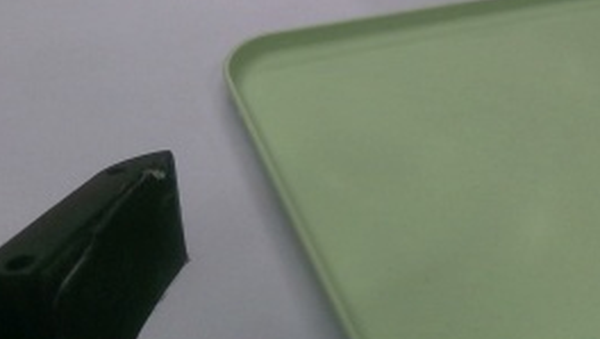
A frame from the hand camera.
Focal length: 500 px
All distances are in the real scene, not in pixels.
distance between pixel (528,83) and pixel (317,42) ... 5.0 inches.
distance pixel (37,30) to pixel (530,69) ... 11.2 inches.
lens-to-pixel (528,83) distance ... 10.8 inches.
